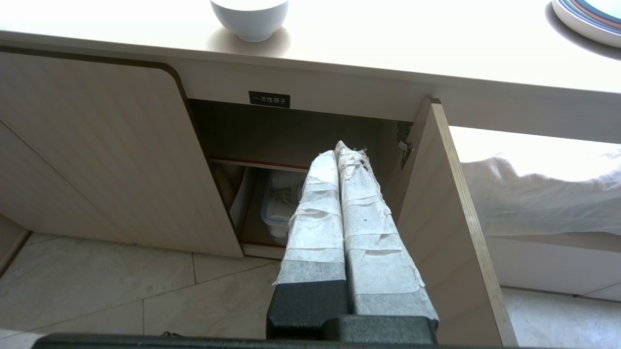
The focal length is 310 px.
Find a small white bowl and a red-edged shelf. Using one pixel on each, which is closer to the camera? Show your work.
Small white bowl: pixel (250, 18), depth ~ 39.3 cm
Red-edged shelf: pixel (257, 165), depth ~ 86.6 cm
Comparison: 39.3 < 86.6
Closer: small white bowl
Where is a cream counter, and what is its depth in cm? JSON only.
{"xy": [388, 53], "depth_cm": 44.3}
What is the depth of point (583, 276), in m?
1.037
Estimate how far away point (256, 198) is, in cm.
123.4
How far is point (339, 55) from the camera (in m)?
0.433
